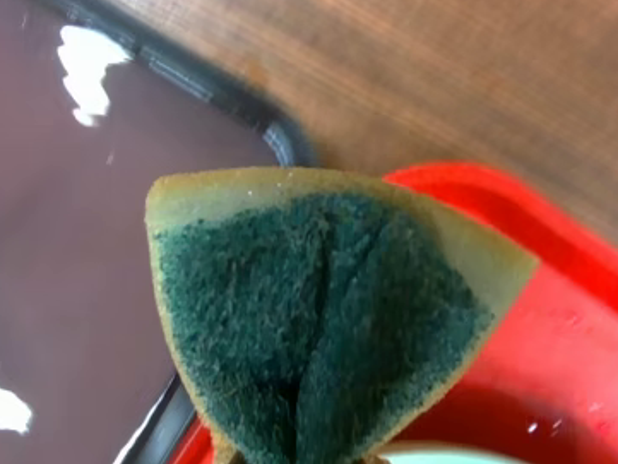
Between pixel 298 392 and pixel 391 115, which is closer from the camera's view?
pixel 298 392

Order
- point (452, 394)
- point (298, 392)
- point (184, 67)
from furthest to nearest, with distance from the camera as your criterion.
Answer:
point (452, 394) > point (184, 67) > point (298, 392)

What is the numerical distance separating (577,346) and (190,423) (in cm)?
14.2

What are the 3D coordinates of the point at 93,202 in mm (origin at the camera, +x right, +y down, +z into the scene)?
(-70, -9, 181)

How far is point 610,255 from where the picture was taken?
0.18m

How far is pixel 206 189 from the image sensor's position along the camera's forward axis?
86mm

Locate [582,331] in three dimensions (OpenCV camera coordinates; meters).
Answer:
(0.100, 0.036, 0.201)

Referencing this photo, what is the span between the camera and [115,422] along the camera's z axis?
194 millimetres

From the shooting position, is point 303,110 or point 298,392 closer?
point 298,392

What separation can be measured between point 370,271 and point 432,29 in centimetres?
13.2

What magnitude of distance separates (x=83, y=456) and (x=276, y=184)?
0.16 m

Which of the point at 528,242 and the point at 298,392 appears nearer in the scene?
the point at 298,392

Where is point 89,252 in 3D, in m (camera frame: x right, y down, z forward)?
(-0.073, 0.007, 0.183)

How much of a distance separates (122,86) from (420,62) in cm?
9.6

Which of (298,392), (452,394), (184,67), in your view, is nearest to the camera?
(298,392)

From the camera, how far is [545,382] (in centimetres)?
20.4

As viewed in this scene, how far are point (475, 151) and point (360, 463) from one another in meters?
0.14

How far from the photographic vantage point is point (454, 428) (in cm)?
20.5

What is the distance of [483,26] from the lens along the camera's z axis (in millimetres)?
185

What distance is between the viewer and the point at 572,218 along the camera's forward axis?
197mm

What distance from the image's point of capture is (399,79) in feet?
0.61

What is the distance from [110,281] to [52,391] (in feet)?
0.15

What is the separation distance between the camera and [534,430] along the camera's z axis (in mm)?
207
